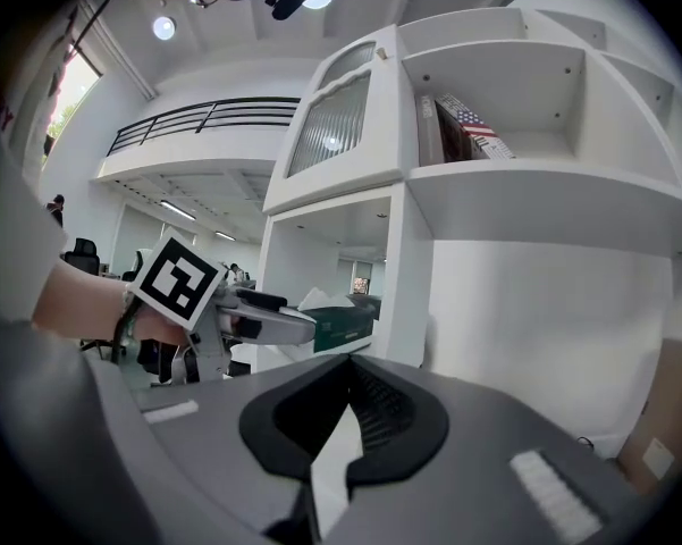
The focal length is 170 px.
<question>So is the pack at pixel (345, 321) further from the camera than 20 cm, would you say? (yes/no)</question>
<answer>yes</answer>
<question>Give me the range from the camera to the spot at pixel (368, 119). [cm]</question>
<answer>about 19.7 cm</answer>
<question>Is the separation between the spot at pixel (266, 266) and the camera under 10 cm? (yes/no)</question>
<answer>no</answer>
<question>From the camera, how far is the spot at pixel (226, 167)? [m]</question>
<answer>about 1.792 m</answer>
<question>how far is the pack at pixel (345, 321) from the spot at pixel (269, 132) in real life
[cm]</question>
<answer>about 236.5 cm</answer>
